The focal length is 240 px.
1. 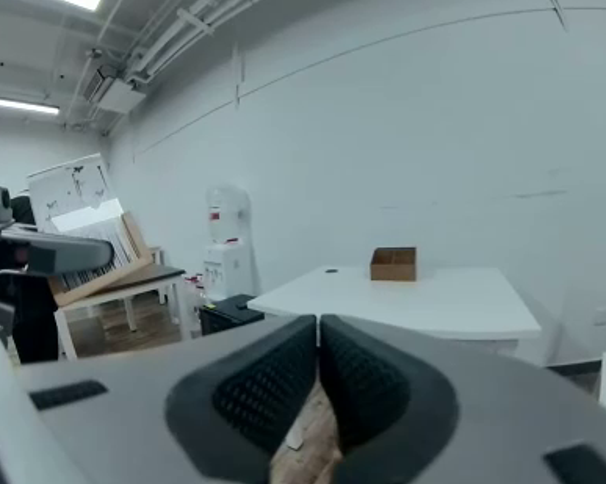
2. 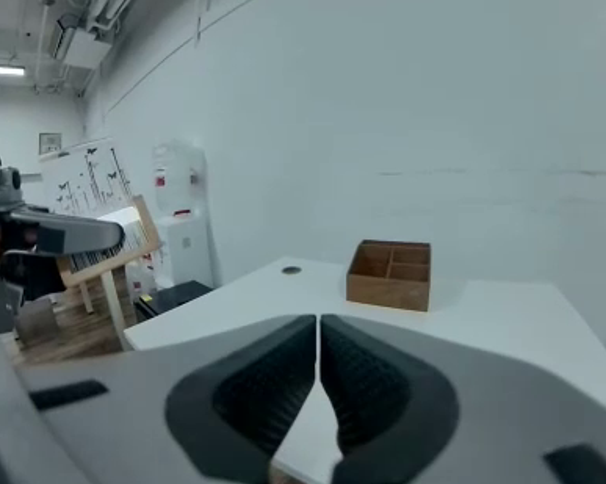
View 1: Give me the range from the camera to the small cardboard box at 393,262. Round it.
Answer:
approximately 1.0 m
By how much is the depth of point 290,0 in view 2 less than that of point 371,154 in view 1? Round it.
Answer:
0.5 m
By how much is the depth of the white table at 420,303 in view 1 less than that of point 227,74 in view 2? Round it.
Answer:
0.4 m
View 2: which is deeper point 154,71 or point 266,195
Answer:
point 154,71
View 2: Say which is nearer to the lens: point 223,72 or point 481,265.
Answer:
point 481,265
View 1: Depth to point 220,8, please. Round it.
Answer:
approximately 1.3 m
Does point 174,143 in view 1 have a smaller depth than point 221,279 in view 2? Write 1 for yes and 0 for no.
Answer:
0
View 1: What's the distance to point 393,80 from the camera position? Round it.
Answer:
approximately 1.2 m
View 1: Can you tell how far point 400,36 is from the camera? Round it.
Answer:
approximately 1.1 m
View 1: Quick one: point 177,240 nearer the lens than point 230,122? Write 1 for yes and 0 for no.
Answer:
0
